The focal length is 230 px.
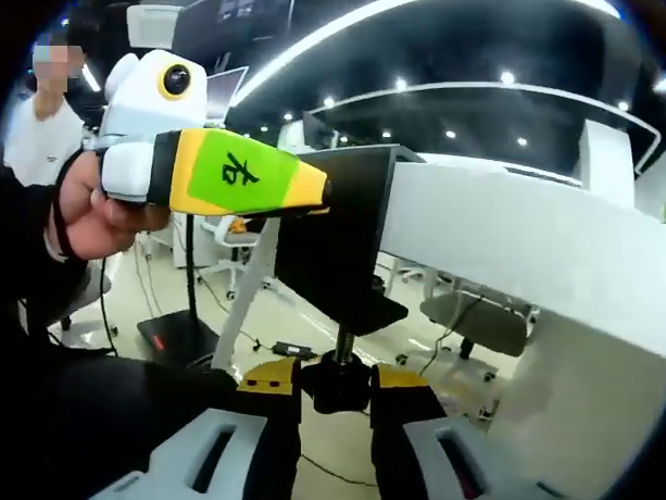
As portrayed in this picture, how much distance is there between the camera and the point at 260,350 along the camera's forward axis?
3.343ft

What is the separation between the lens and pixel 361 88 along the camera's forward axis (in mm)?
3119

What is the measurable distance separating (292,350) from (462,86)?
11.603 feet

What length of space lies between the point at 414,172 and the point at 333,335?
136.1 cm

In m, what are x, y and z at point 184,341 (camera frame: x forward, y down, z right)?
(0.788, 0.397, -0.651)

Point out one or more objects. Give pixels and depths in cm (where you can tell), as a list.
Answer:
- office chair (477,321)
- fixture (336,245): 6.7 cm

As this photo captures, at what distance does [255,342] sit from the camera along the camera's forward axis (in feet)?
3.52

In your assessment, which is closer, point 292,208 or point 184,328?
point 292,208

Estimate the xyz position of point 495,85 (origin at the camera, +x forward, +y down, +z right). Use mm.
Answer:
(1762, -2094, 2027)

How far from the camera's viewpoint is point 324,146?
2125mm

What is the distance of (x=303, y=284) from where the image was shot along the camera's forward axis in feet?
0.26

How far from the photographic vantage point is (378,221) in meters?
0.06

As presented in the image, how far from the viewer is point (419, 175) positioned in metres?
0.05

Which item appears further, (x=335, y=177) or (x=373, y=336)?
(x=373, y=336)

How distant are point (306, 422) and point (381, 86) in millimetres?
4024

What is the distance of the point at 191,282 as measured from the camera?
82.8 cm

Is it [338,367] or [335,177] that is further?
[338,367]

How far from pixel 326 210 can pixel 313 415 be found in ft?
2.89
